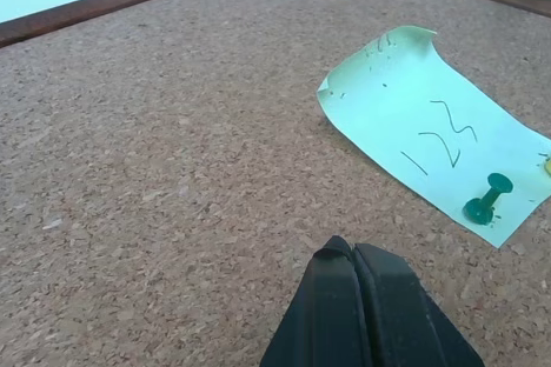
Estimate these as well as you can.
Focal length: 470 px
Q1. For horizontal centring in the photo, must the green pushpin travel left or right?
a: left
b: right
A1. a

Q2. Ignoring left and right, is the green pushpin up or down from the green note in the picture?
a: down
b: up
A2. a

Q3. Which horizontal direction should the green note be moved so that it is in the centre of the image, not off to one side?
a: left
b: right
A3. a

